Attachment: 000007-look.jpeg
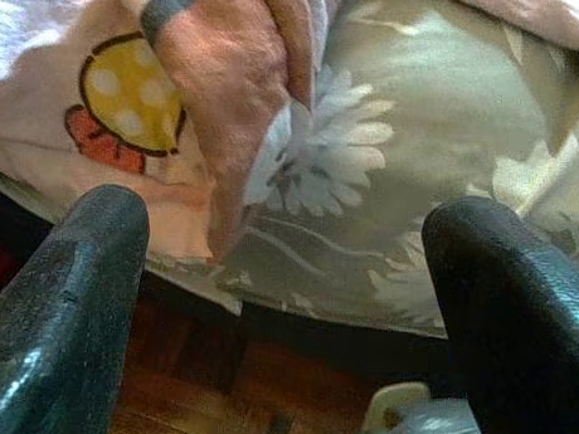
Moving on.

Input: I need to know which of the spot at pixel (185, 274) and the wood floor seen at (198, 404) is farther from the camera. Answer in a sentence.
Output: The wood floor seen at (198, 404) sits farther back.
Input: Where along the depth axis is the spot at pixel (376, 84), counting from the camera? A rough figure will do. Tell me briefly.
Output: Depth: 260 millimetres.
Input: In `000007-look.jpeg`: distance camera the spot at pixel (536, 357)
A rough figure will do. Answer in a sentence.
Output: That's 68 millimetres.
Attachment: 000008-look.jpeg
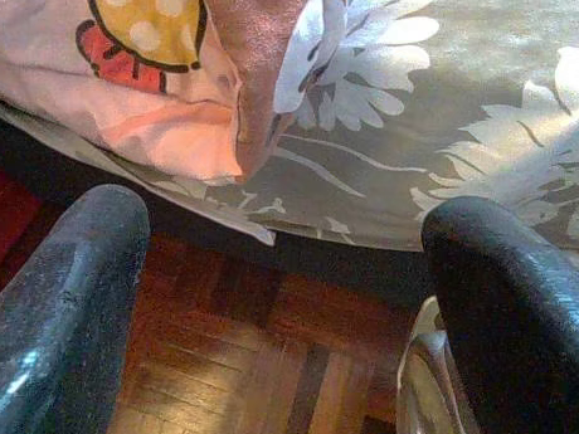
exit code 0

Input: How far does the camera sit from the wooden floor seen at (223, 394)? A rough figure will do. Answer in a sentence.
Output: It's 584 millimetres away.
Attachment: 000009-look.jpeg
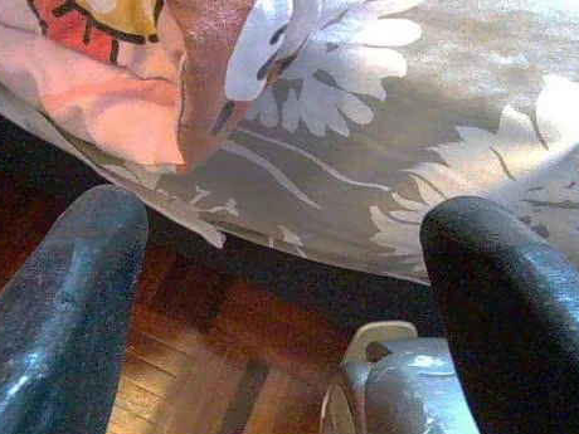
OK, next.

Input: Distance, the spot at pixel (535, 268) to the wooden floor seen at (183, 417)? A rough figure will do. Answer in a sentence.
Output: My estimate is 525 millimetres.
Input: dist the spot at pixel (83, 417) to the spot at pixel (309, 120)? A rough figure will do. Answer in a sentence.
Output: The distance is about 205 millimetres.
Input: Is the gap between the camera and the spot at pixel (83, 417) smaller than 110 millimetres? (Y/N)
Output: Y
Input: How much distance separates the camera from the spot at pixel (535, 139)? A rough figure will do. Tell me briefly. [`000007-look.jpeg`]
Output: 253 millimetres from the camera.
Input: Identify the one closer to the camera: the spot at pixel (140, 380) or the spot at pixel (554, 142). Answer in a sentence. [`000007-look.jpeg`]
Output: Pretty sure it's the spot at pixel (554, 142).
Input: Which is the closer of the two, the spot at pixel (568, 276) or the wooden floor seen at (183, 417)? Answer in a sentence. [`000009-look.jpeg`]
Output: The spot at pixel (568, 276) is closer.
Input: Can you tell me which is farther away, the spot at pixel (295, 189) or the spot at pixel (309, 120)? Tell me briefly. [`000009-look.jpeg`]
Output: The spot at pixel (295, 189).
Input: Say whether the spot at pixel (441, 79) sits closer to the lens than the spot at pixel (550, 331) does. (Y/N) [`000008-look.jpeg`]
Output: N
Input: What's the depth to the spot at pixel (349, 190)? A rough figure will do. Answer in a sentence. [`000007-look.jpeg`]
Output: That's 271 millimetres.
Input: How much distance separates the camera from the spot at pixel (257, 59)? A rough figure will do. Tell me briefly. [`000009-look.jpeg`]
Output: Looks like 173 millimetres.
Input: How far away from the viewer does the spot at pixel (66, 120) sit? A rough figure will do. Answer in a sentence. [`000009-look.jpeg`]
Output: It's 252 millimetres away.
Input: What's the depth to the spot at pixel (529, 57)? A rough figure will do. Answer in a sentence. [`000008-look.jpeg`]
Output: Its depth is about 232 millimetres.
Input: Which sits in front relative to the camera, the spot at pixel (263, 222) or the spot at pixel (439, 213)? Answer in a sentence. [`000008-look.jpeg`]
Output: It's the spot at pixel (439, 213).
